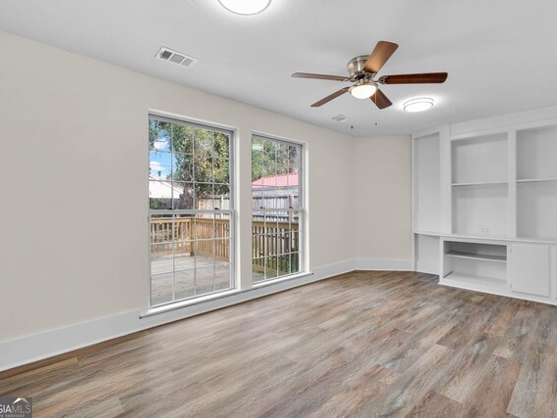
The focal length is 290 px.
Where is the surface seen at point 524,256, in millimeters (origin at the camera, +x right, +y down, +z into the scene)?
(3419, 668, 3939)

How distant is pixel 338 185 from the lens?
214 inches

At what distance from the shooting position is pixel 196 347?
2.67 metres

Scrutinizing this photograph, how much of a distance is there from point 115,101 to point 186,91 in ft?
2.61

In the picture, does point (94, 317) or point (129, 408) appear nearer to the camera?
point (129, 408)

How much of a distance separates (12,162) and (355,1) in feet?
9.60

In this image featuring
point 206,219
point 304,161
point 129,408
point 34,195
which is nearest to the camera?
point 129,408

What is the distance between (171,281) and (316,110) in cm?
306

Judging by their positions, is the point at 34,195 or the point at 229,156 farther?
the point at 229,156

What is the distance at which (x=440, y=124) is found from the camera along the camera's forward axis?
4.86m

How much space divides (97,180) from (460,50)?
356 cm

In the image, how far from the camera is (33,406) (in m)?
1.89

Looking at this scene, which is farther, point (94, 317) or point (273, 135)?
point (273, 135)

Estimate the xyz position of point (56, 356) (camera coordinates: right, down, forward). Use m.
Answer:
(-1.91, 1.27, 2.50)

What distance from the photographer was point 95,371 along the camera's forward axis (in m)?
2.29

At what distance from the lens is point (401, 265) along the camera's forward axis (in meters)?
5.58

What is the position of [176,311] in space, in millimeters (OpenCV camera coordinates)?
(-1161, 1174, 3296)

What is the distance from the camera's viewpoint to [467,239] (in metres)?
4.42

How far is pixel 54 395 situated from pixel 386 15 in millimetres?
3546

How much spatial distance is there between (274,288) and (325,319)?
1203 millimetres

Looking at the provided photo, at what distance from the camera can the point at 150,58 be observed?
8.95 ft

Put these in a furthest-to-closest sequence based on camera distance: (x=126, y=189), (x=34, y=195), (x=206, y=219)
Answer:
(x=206, y=219) > (x=126, y=189) > (x=34, y=195)

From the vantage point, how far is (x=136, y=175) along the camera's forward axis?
305 cm
